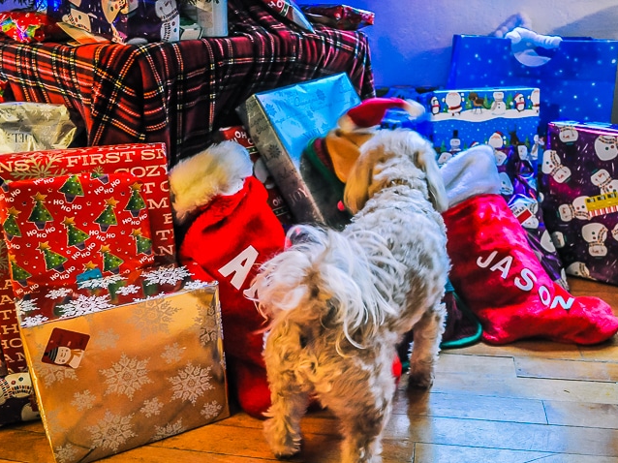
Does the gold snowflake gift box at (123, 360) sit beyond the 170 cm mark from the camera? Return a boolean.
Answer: false
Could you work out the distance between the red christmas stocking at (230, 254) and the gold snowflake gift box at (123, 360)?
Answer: 23.1 cm
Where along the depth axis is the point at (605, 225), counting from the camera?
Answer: Roughly 162.0 cm.
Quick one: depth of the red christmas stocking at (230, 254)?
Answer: 120.7 cm, roughly.
